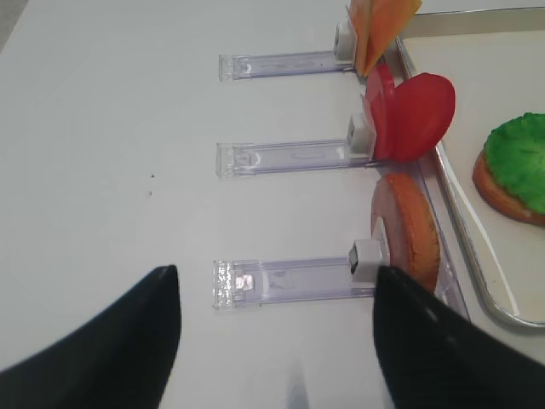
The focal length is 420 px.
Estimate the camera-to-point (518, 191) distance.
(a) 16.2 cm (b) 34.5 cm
(b) 34.5 cm

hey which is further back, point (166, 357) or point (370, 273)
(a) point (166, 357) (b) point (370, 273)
(b) point (370, 273)

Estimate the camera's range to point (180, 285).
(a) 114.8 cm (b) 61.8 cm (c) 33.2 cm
(c) 33.2 cm

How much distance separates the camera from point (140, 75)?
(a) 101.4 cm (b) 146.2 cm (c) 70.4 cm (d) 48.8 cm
(d) 48.8 cm

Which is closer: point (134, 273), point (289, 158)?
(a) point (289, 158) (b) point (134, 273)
(b) point (134, 273)

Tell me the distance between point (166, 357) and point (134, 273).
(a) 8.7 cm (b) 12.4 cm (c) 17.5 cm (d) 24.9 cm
(d) 24.9 cm

